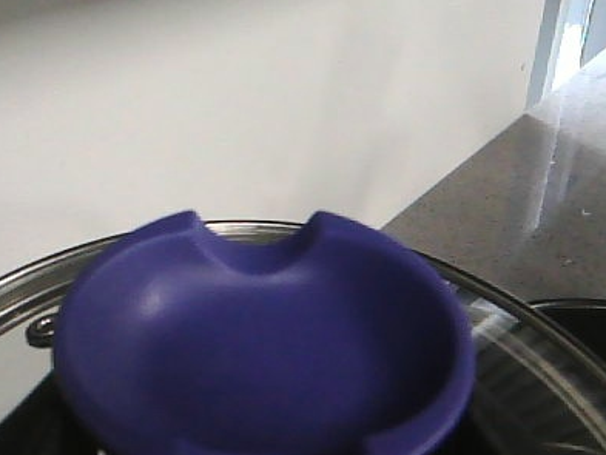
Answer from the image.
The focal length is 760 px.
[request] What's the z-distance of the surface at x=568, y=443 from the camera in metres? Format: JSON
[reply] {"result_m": 0.160}
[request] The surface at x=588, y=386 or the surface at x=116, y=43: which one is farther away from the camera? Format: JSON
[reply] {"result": "surface at x=116, y=43"}
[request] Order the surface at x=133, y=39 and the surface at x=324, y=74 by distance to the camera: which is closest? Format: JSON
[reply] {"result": "surface at x=133, y=39"}
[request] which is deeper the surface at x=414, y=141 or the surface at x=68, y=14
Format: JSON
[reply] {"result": "surface at x=414, y=141"}
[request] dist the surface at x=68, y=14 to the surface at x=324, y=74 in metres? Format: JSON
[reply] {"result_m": 0.225}
